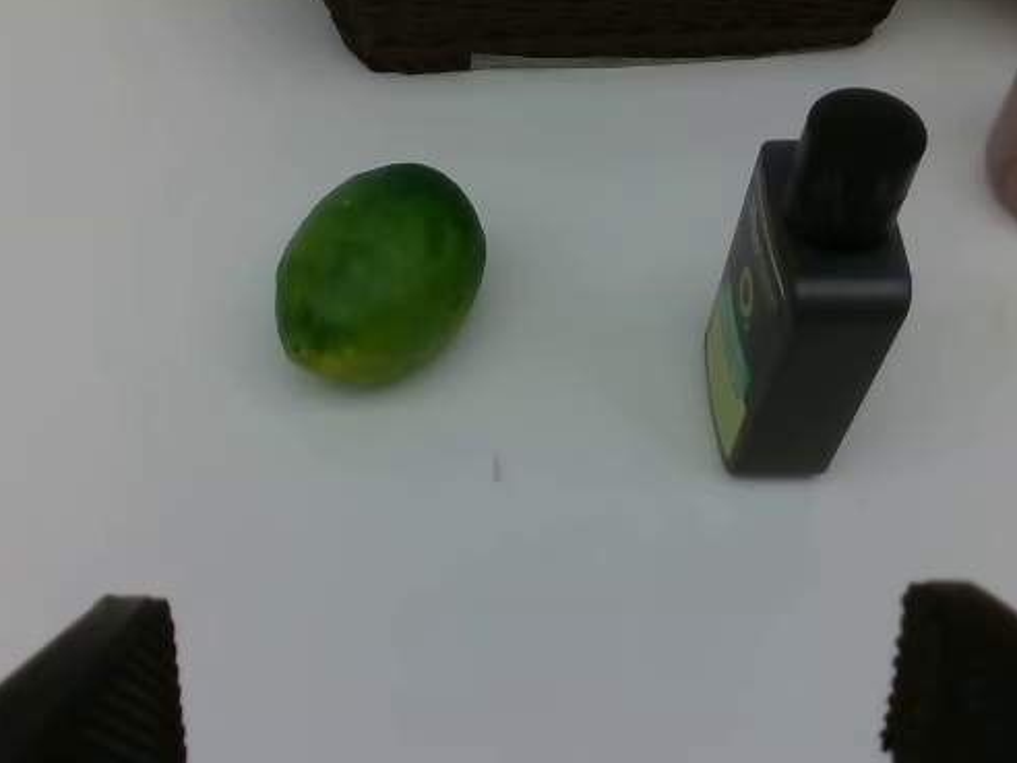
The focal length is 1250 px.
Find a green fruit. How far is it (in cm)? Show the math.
Pixel: (381, 269)
Opposite edges: (328, 376), (432, 169)
Apparent size = √((432 − 328)² + (376 − 169)²) = 232 px
True size ≈ 8.0 cm
Distance from the camera = focal length × true size ÷ apparent size = 1250 × 8.0 ÷ 232 = 43.1 cm
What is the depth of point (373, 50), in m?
0.514
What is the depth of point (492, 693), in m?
0.382
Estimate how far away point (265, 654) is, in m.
0.384
